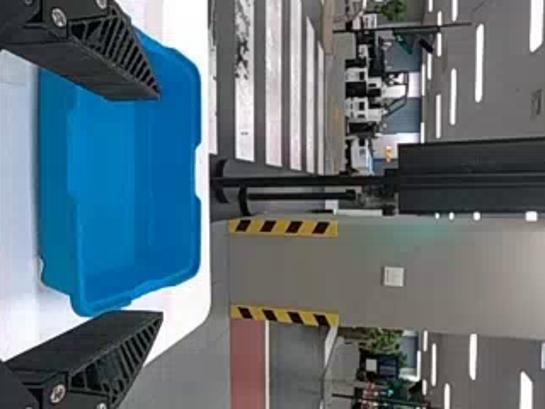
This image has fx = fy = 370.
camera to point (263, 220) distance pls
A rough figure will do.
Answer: Around 2.7 m.
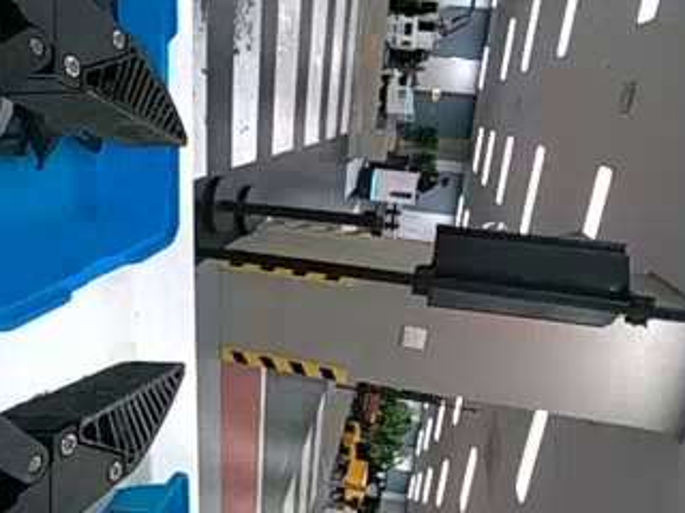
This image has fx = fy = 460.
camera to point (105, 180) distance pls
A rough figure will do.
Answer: Around 0.5 m.
